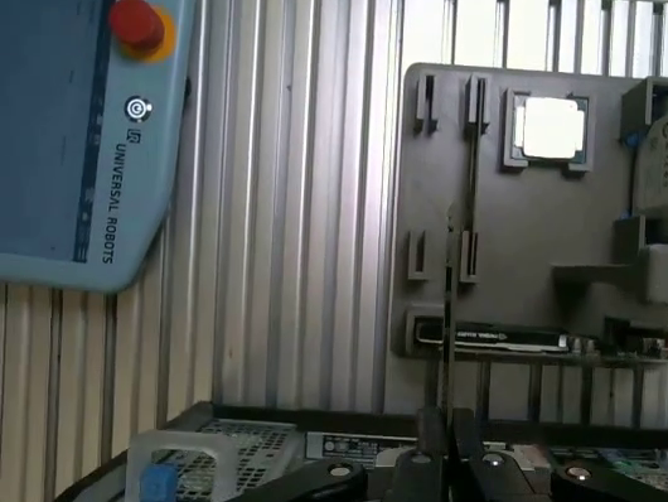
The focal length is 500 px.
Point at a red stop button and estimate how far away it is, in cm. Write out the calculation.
Position in the image: (135, 24)
Endpoints: (119, 41), (153, 7)
Size in pixels = sqrt((153 - 119)**2 + (41 - 7)**2) = 48 px
True size ~ 3.0 cm
Distance = focal length * true size / size in pixels = 500 * 3.0 / 48 = 31.2 cm
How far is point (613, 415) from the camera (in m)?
0.376
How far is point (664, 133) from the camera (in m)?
0.325
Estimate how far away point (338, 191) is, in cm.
36.9
